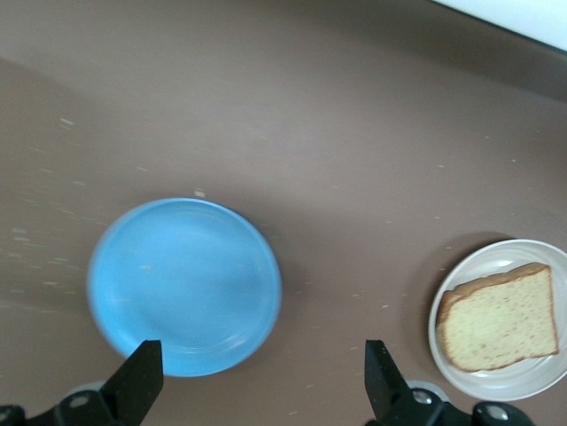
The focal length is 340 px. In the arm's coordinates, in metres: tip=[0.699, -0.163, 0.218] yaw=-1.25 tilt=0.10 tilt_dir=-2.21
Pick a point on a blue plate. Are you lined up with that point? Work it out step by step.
Blue plate: pixel (183, 274)
Where the gripper would land: (265, 243)
Gap right in the picture ≈ -0.092 m
Gap up in the picture ≈ -0.037 m
Picture right, in the arm's axes = (cos(yaw), sin(yaw)) = (cos(-1.25), sin(-1.25)) = (0.315, -0.949)
Picture up, in the arm's axes = (-sin(yaw), cos(yaw)) = (0.949, 0.315)
Move = gap right × picture right + gap up × picture up = -0.092 × (0.315, -0.949) + (-0.037) × (0.949, 0.315) = (-0.064, 0.076) m
Target = tip + move = (0.699, -0.163) + (-0.064, 0.076) = (0.635, -0.087) m
Length of the move = √((-0.064)² + 0.076²) = 0.099 m
Lined up (within 0.02 m)? 0.099 ≥ 0.02, so no
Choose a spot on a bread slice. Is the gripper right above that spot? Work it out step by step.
Bread slice: pixel (497, 319)
Where the gripper would land: (265, 243)
Gap right in the picture ≈ 0.268 m
Gap up in the picture ≈ -0.101 m
Picture right, in the arm's axes = (cos(yaw), sin(yaw)) = (cos(-1.25), sin(-1.25)) = (0.315, -0.949)
Picture up, in the arm's axes = (-sin(yaw), cos(yaw)) = (0.949, 0.315)
Move = gap right × picture right + gap up × picture up = 0.268 × (0.315, -0.949) + (-0.101) × (0.949, 0.315) = (-0.011, -0.286) m
Target = tip + move = (0.699, -0.163) + (-0.011, -0.286) = (0.688, -0.449) m
Length of the move = √((-0.011)² + (-0.286)²) = 0.286 m
Lined up (within 0.02 m)? 0.286 ≥ 0.02, so no
